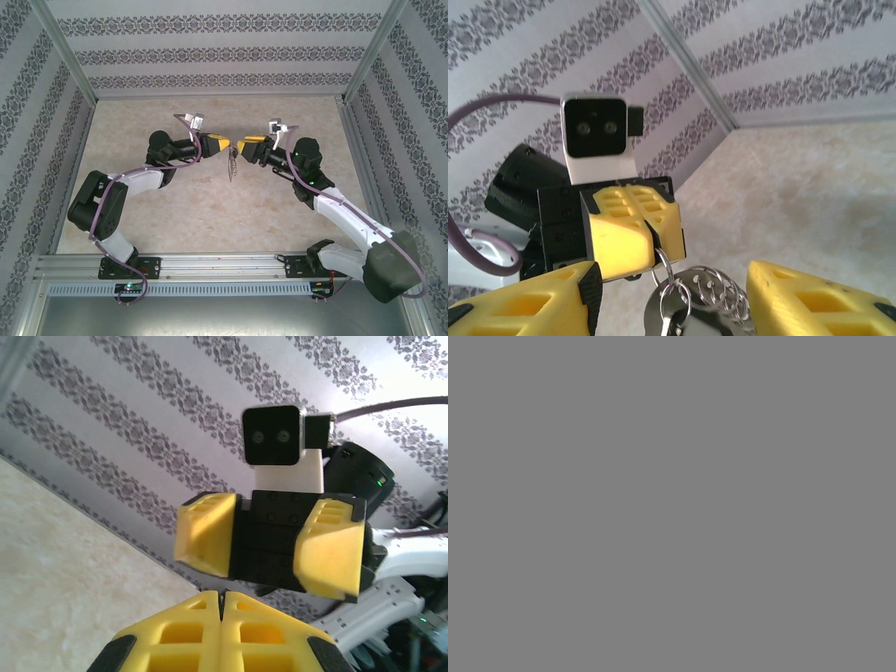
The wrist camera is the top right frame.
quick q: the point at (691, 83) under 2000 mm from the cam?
Yes.
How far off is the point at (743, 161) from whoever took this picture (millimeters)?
About 698 mm.
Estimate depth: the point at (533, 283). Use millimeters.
It's roughly 74 mm from the lens.
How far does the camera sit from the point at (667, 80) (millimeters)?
Estimated at 817 mm.
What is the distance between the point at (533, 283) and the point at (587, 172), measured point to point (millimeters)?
~124 mm
